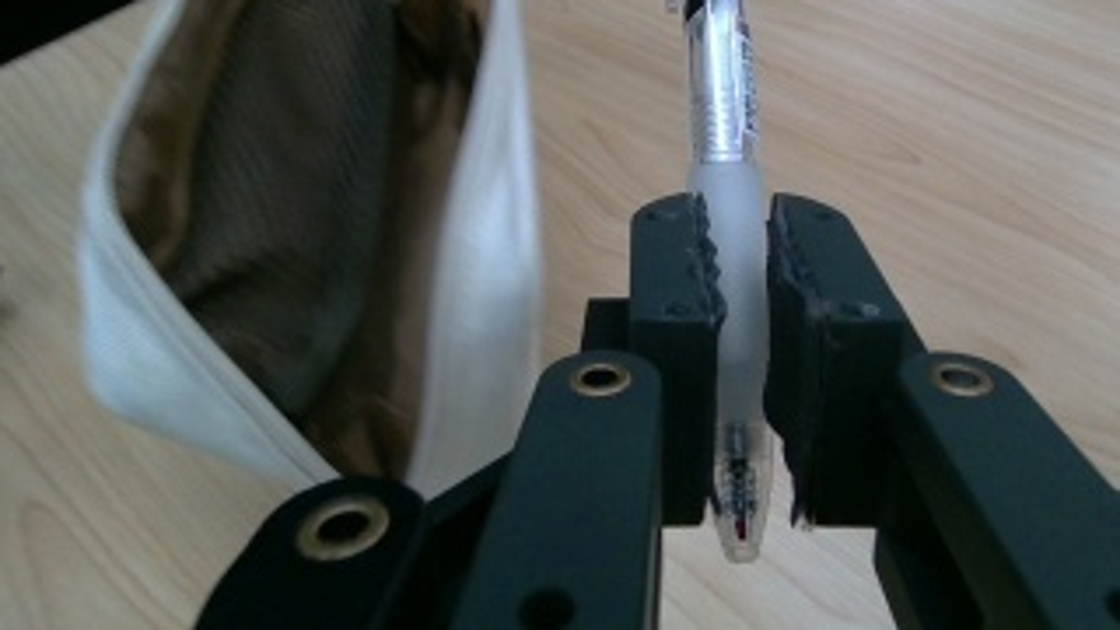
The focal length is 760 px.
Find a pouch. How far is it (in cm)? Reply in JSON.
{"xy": [313, 253], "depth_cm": 19.5}
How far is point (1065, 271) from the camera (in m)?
0.26
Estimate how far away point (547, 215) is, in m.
0.29
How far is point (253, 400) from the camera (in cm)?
15.5
